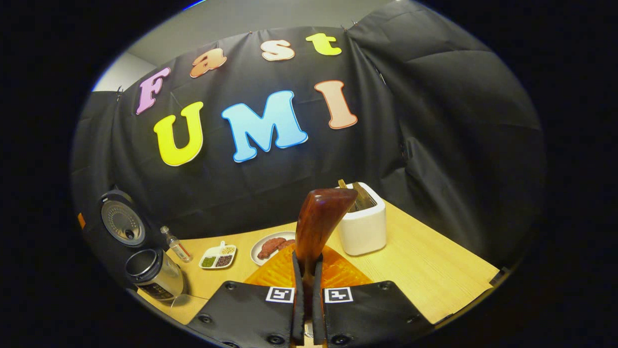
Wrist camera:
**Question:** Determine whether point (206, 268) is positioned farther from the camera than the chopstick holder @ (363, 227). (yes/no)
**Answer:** yes

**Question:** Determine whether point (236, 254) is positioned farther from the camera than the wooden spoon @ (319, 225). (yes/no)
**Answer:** yes

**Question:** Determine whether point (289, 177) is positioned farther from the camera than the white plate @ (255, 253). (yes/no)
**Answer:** yes

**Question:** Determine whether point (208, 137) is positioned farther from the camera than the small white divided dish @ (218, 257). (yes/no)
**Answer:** yes

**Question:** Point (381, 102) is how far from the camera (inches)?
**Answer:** around 30.0 in

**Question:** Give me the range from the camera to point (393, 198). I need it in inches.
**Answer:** around 34.1 in

